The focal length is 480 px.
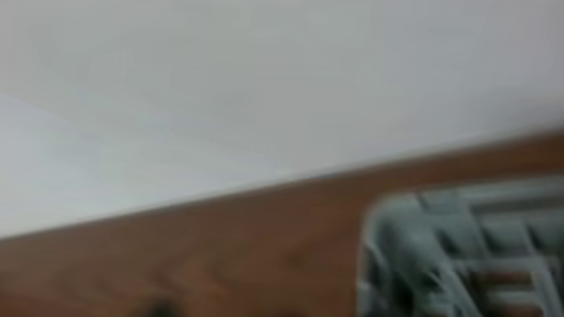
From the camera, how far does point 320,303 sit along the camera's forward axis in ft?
1.50

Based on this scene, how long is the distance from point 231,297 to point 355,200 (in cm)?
17.1

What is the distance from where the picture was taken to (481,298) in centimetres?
37.4

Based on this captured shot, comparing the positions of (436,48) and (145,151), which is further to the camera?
(145,151)

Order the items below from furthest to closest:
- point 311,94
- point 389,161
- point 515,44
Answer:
point 389,161 > point 311,94 > point 515,44

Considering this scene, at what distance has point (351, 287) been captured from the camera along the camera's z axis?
0.45 meters

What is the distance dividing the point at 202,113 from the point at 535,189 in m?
0.32

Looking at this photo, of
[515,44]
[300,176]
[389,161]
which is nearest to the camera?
[515,44]

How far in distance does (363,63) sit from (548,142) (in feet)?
0.61

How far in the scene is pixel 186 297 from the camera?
55.0 centimetres

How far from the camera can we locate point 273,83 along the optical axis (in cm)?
45.8

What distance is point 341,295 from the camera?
0.45m

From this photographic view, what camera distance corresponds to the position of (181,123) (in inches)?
20.71

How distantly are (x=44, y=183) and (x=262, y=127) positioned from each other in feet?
1.25

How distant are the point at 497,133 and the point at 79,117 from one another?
17.83 inches

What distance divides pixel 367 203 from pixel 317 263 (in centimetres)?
8.1

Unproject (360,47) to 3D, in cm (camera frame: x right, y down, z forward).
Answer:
(6.6, -9.5, 40.9)

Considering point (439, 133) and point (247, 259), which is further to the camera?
point (247, 259)

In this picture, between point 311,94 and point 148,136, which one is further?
point 148,136

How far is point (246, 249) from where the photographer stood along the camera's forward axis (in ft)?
1.80

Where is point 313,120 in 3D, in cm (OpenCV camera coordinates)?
(3.2, -3.9, 48.8)

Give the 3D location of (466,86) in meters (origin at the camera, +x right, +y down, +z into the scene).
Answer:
(0.162, -0.063, 0.424)

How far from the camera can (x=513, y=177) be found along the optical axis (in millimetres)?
437
